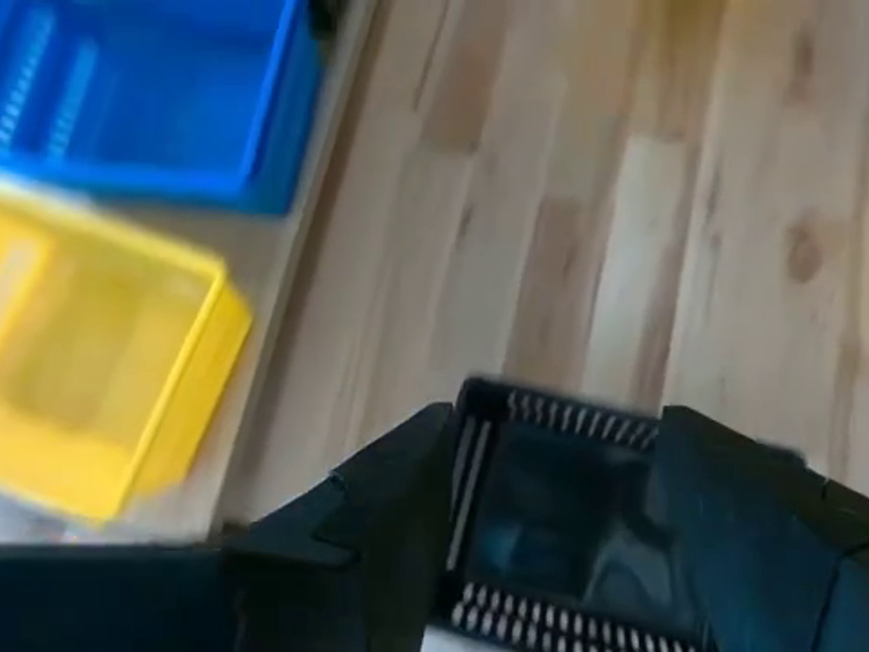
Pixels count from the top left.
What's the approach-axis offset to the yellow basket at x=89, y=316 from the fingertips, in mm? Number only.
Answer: 193
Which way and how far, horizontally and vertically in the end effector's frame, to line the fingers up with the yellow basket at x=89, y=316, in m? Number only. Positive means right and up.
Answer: [-0.235, -0.041]
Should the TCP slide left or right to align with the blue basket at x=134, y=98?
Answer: left
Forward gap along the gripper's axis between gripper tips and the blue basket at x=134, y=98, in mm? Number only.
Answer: 264
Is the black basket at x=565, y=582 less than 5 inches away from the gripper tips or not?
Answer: no
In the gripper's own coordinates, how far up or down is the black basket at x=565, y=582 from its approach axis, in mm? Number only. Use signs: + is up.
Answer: -168
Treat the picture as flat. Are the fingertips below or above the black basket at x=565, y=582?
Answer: above
